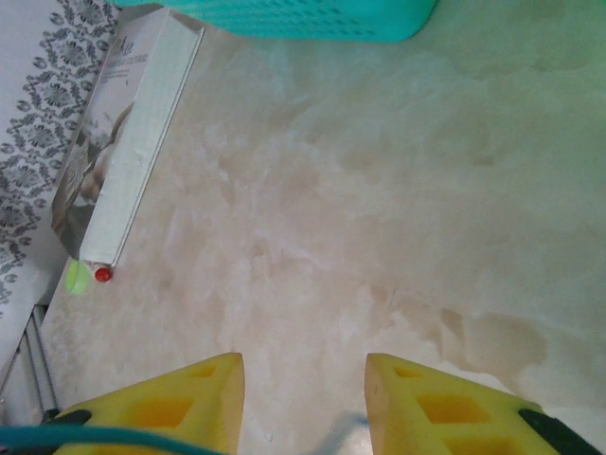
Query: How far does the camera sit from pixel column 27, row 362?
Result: 513 millimeters
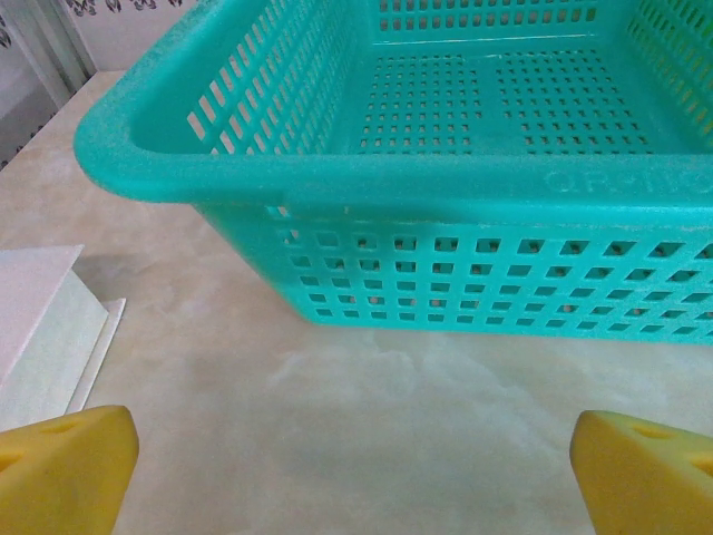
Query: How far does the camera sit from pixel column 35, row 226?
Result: 258 millimeters
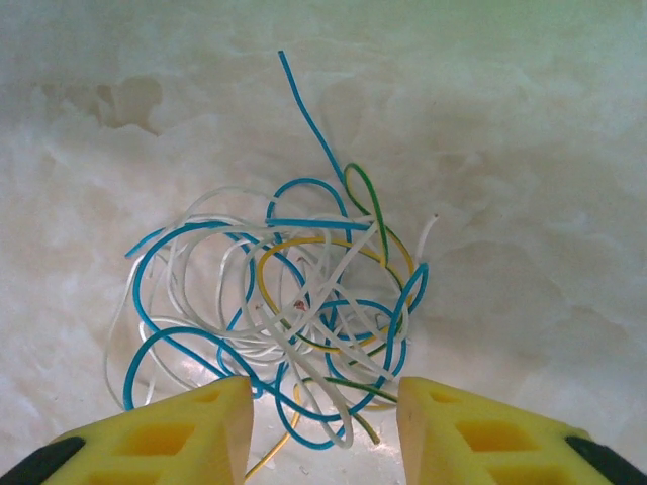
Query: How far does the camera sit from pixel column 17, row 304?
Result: 209 millimeters
